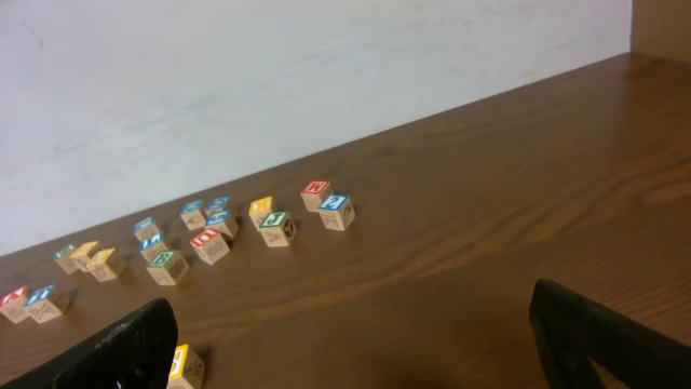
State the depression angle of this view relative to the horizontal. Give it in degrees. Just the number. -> 31
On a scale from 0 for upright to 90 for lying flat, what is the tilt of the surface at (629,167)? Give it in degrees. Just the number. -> 90
